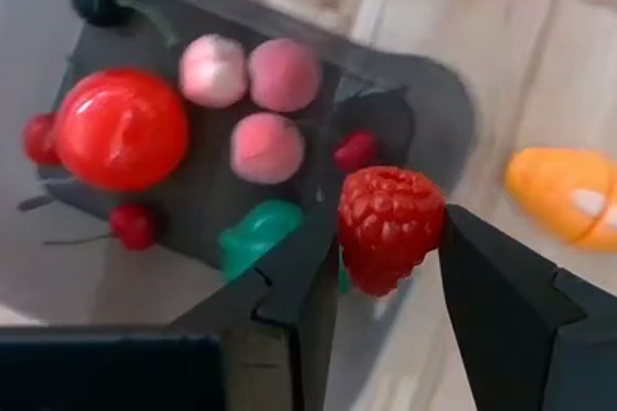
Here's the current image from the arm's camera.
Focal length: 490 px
<question>Scanning the picture left to right like English text, which would you reach first, the red ball or the grey tupperware?
[A] the red ball [B] the grey tupperware</question>
<answer>B</answer>
<question>If a robot that mixes up left and right were told to grab the one on the right in this view, which of the red ball or the red raspberry would it grab?
[A] the red ball [B] the red raspberry</question>
<answer>A</answer>
<question>In image coordinates where x increases rightward, what sign, positive or negative, does the horizontal displacement from the red raspberry to the grey tupperware have?
[A] positive [B] negative</question>
<answer>B</answer>
<question>If someone said the red raspberry is nearer the camera than the grey tupperware, would they be wrong or right?
[A] right [B] wrong</question>
<answer>A</answer>
